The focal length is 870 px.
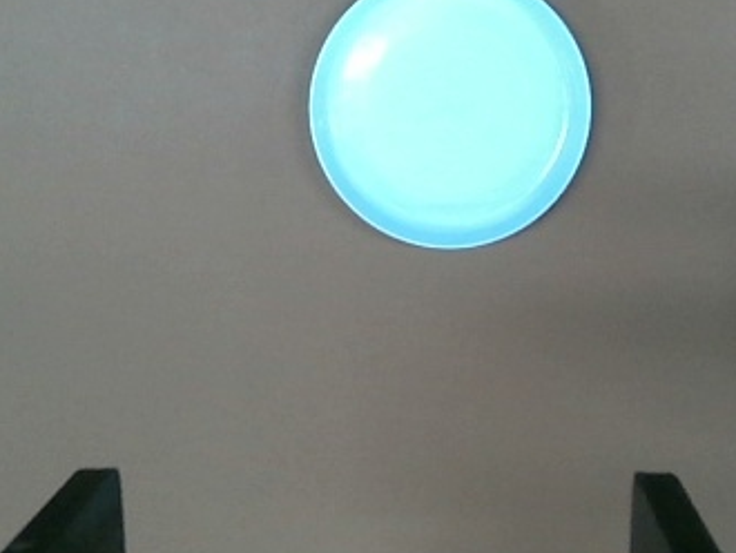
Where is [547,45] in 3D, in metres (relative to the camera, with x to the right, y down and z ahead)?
(0.118, -0.152, 0.552)

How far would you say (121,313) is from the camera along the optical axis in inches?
24.73

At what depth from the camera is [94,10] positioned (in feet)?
1.93

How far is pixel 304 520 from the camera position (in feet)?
2.12

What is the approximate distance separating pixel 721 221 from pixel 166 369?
1.316ft

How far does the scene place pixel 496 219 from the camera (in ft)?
1.90

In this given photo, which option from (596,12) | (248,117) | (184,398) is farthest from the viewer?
(184,398)

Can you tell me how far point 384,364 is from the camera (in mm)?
617

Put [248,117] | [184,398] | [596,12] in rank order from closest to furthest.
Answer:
[596,12]
[248,117]
[184,398]

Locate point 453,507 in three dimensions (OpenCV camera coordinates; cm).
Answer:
(6.2, 16.4, 63.3)

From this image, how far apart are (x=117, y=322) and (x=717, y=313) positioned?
42.0cm

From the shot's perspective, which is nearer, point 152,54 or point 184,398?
point 152,54

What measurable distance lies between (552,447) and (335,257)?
0.20 m

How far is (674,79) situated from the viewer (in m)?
0.56

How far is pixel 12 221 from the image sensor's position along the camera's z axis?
24.51 inches

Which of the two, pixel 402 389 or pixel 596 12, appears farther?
pixel 402 389

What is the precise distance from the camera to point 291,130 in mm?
590

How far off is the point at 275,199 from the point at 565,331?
220 millimetres

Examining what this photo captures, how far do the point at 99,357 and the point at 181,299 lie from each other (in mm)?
74

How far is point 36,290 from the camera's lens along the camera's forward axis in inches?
24.84

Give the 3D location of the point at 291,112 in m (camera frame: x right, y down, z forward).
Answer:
(-0.052, -0.112, 0.588)

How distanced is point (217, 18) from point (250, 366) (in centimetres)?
24.3

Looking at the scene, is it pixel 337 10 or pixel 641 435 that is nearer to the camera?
pixel 337 10
